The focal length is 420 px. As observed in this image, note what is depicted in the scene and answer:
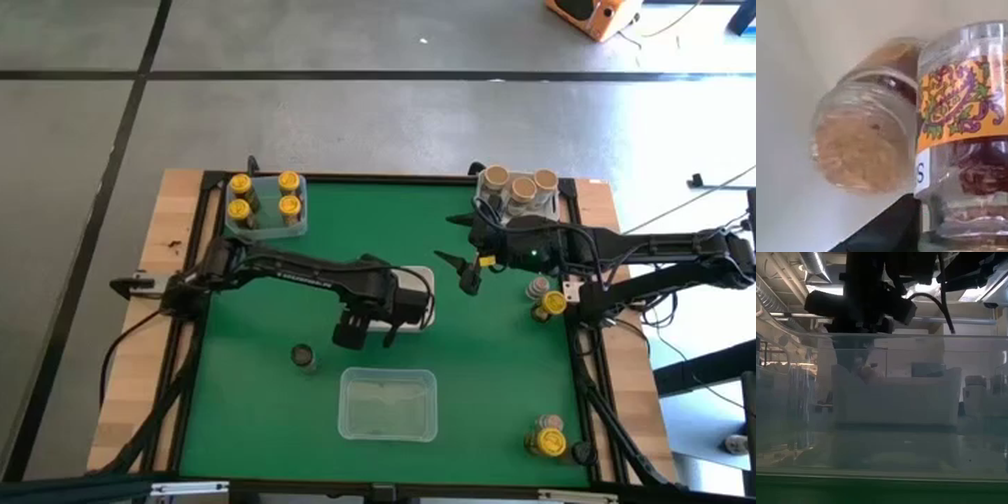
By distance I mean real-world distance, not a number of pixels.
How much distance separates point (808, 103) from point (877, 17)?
5.0cm

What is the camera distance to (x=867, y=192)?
0.135 m

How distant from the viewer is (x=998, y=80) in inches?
3.54

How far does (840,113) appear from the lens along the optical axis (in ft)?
0.427

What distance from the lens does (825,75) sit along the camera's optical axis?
196mm

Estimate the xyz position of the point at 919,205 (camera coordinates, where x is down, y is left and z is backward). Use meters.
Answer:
(0.018, -0.009, -0.094)

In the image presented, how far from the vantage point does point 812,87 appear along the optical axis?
0.642 ft

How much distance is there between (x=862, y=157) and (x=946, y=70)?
0.144 ft

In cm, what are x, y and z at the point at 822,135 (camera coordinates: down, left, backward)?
(0.3, 1.7, -13.4)

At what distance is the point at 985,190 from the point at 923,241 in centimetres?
1.6

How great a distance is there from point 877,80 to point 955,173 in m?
0.055

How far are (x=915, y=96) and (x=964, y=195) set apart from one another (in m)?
0.053

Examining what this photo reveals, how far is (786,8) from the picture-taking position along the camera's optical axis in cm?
18.7

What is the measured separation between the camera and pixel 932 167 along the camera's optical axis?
0.304ft

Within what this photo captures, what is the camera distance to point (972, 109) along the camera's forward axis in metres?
0.090

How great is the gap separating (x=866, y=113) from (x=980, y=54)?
4.3 centimetres

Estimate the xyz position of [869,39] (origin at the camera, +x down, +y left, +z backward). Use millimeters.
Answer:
(-36, 4, -180)

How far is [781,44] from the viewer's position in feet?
0.617
